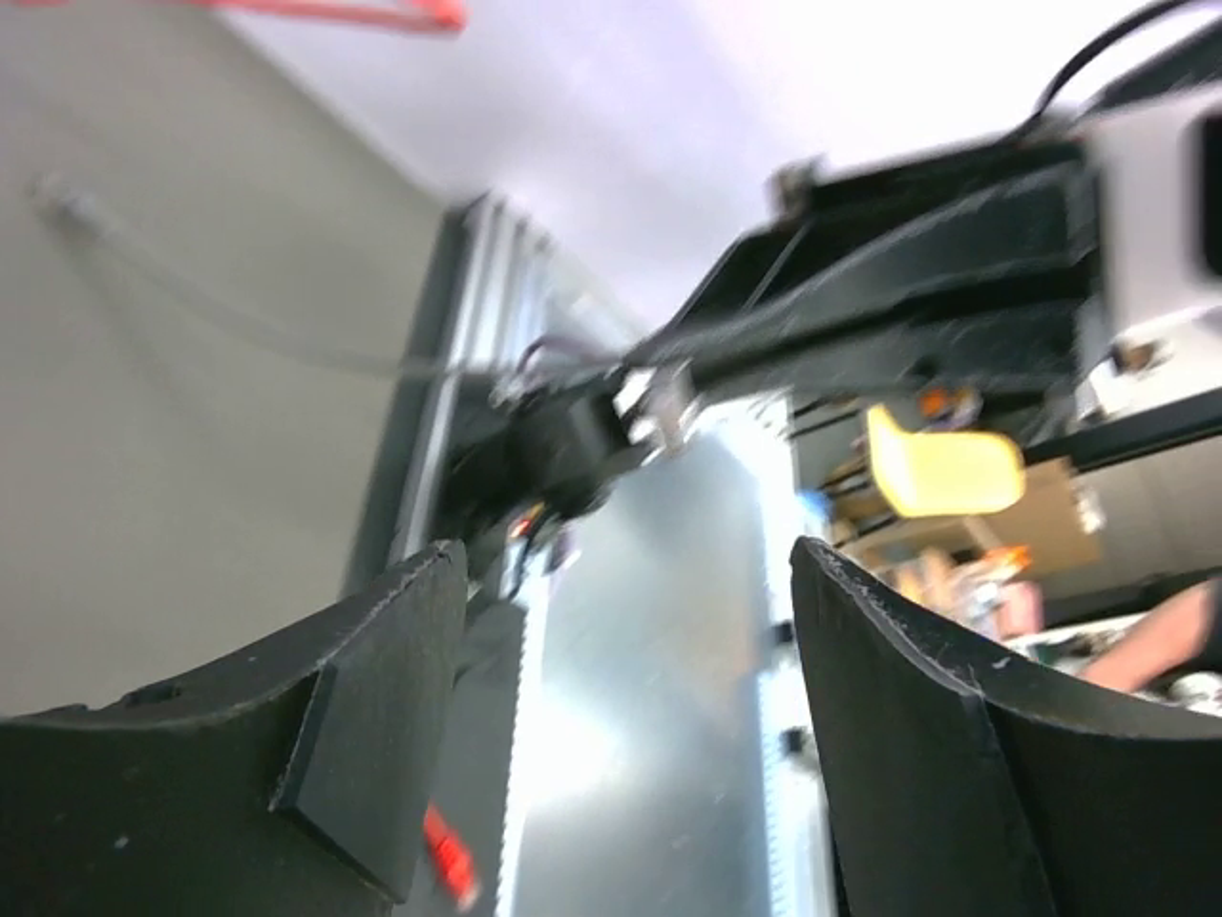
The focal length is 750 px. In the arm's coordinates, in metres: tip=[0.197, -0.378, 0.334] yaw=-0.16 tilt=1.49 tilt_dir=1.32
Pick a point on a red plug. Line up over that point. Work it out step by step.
Red plug: pixel (451, 858)
Spot straight below the gripper: (84, 762)
Offset right in the picture ~ 0.207 m
Offset up in the picture ~ -0.024 m
Picture right, in the arm's axes = (cos(yaw), sin(yaw)) = (cos(-0.16), sin(-0.16)) = (0.987, -0.159)
Picture up, in the arm's axes = (-sin(yaw), cos(yaw)) = (0.159, 0.987)
Move = offset right * picture right + offset up * picture up = 0.207 * (0.987, -0.159) + (-0.024) * (0.159, 0.987) = (0.200, -0.057) m
Target = tip + move = (0.197, -0.378) + (0.200, -0.057) = (0.397, -0.435) m
Length of the move = sqrt(0.200**2 + (-0.057)**2) = 0.208 m
Lined up to begin with (within 0.02 m)? 0.208 >= 0.02, so no
